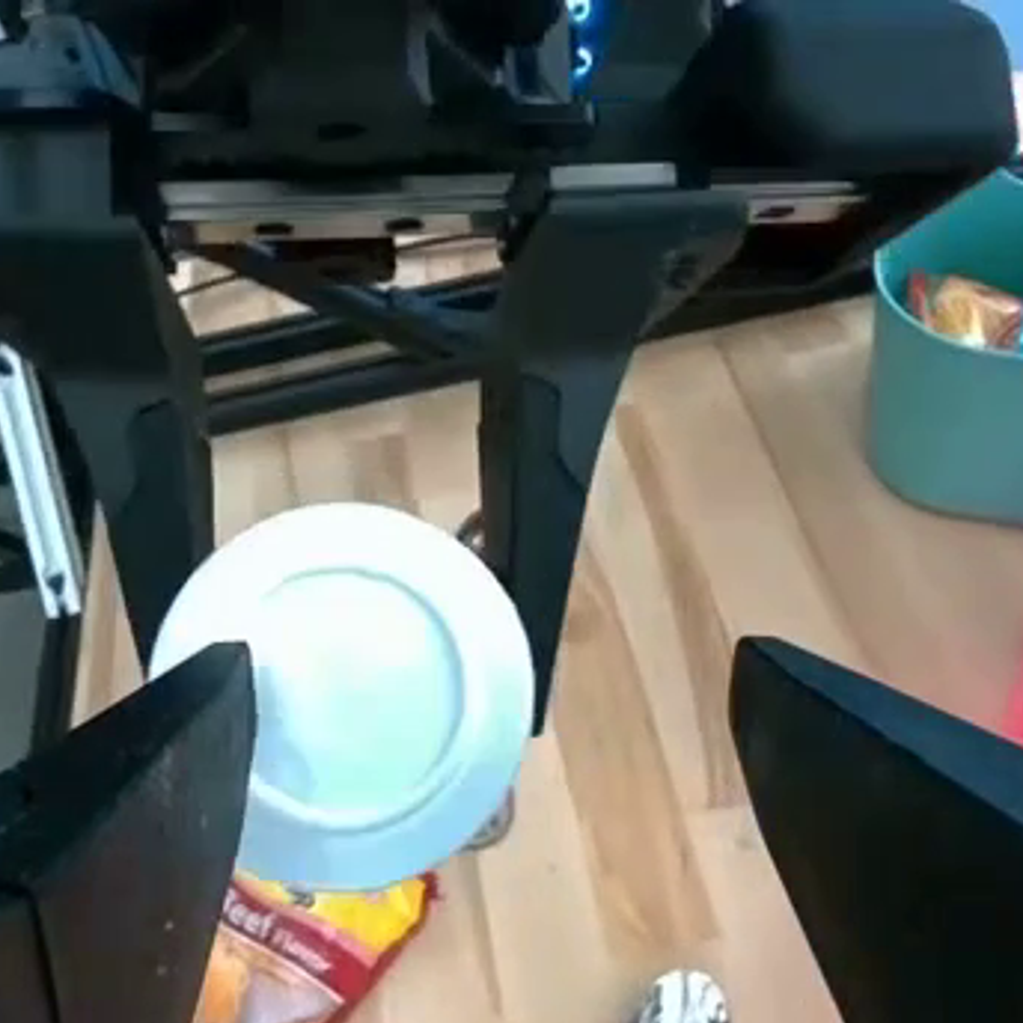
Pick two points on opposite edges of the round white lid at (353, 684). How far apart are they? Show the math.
Actual span ≈ 4.4 cm
Opposite edges: (277, 516), (434, 862)
Apparent span = √((434 − 277)² + (862 − 516)²) = 380 px
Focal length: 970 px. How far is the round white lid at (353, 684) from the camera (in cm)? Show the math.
Distance = focal length × actual span ÷ apparent span = 970 × 4.4 ÷ 380 = 11.2 cm
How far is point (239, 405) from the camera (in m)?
0.576
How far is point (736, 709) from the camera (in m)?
0.106
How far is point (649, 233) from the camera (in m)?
0.125
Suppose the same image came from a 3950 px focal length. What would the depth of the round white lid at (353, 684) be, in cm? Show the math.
Distance = focal length × actual span ÷ apparent span = 3950 × 4.4 ÷ 380 = 45.7 cm
